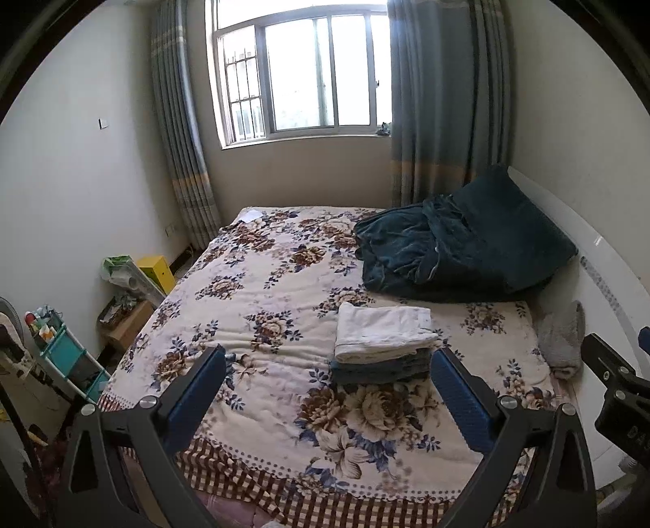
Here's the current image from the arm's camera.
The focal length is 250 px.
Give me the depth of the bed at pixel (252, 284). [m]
about 1.128 metres
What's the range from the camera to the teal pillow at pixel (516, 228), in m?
about 0.874 metres
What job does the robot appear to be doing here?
Probably tidying or folding bedroom linens.
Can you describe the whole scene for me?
This is a bedroom with a bed covered in a floral sheet, with folded cloths in the middle and dark teal bedding piled near the headboard. Behind it is a bright window with grey-blue curtains, and a small teal storage rack and some boxes stand along the left side. Dark gripper arms with blue pads reach in from the bottom of the view.
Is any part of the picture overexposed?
Yes, the view through the window is blown out to nearly pure white.
